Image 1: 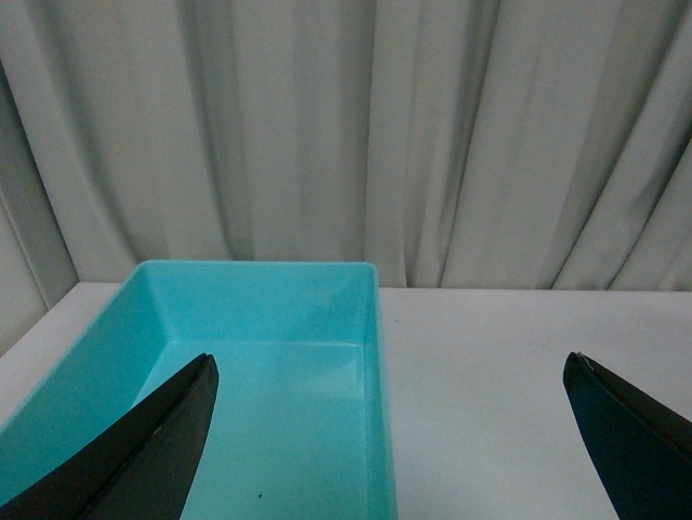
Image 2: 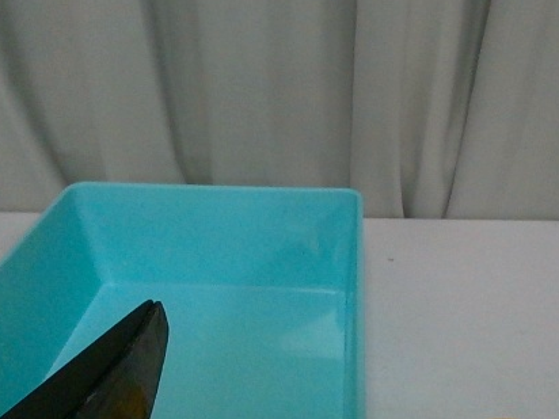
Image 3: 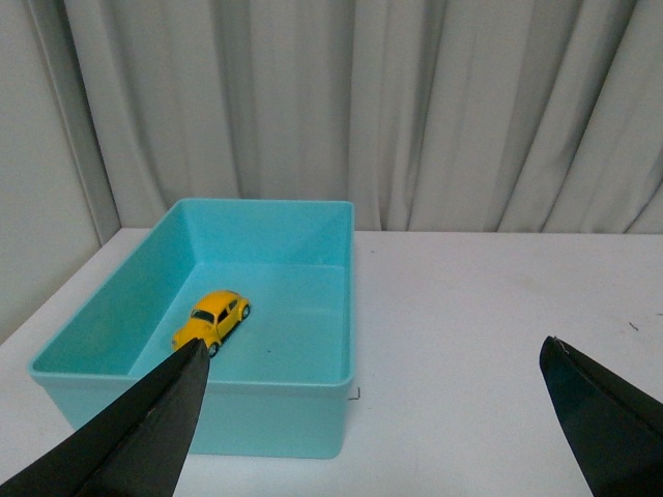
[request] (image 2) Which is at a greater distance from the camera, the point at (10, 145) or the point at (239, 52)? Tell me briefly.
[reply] The point at (10, 145).
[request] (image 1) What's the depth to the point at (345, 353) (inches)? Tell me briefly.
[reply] Maybe 18.5 inches.
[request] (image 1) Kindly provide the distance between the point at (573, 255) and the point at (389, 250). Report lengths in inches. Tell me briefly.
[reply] Straight line: 9.5 inches.
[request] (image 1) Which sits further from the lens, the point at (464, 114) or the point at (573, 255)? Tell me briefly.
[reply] Looks like the point at (573, 255).
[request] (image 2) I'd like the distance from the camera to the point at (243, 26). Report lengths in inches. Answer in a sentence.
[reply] That's 18.1 inches.
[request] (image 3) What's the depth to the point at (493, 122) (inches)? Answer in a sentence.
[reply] Its depth is about 22.7 inches.
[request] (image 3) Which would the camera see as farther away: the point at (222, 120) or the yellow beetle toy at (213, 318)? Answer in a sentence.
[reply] My answer is the point at (222, 120).
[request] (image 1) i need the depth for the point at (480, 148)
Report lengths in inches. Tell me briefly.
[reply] Looks like 18.1 inches.
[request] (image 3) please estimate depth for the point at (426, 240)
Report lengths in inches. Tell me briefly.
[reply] 27.4 inches, roughly.
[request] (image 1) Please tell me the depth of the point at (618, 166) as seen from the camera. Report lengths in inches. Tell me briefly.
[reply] Close to 18.9 inches.
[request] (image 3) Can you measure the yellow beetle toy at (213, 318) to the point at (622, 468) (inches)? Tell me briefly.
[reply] Around 15.4 inches, point to point.
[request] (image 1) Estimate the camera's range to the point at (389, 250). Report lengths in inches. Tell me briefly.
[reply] 21.2 inches.
